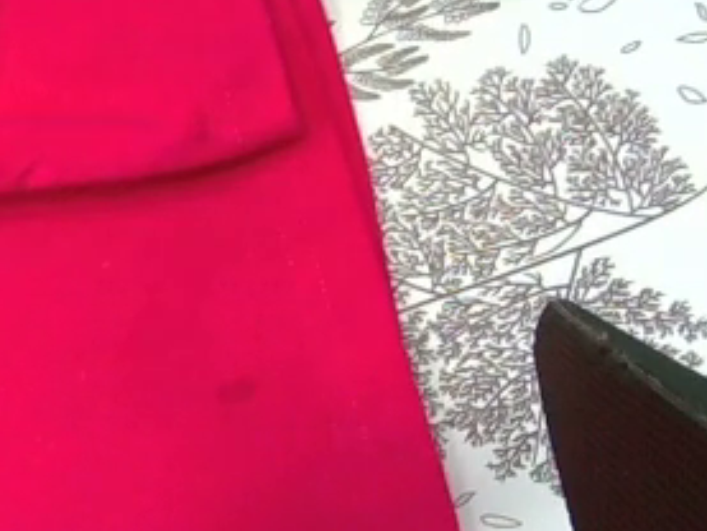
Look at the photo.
- the spot at [703, 228] camera distance: 244 mm
- estimated depth of the spot at [664, 527]: 108 mm
- the spot at [371, 292] observed depth: 249 mm
- measured depth of the spot at [389, 136]: 254 mm
- camera-to-spot at [251, 167] distance: 253 mm
